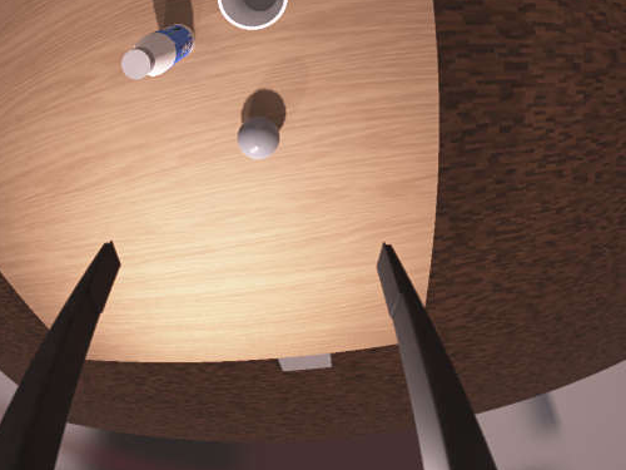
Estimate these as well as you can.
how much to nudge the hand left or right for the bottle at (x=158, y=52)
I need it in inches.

Approximately 4.0 inches to the left.

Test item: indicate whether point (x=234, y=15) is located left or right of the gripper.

From what I can see, left.

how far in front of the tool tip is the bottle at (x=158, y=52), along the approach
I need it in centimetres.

Approximately 24.9 centimetres.

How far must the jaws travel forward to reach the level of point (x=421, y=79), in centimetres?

35.3 centimetres ahead.

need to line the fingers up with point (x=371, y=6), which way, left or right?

I'd say right.

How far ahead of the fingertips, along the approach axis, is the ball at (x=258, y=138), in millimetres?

The ball at (x=258, y=138) is 306 millimetres ahead.

